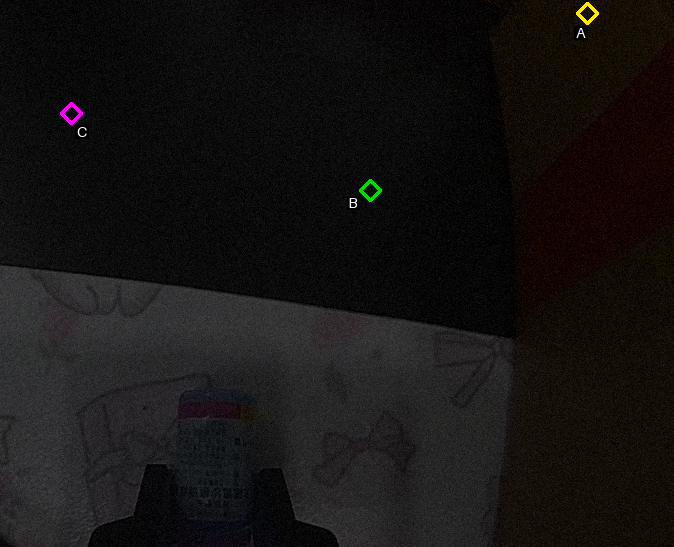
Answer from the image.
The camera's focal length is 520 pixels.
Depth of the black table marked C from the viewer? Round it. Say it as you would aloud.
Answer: fifteen centimetres
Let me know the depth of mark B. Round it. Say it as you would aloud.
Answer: sixteen centimetres
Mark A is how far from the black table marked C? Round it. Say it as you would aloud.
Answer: seventeen centimetres
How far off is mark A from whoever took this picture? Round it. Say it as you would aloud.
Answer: thirteen centimetres
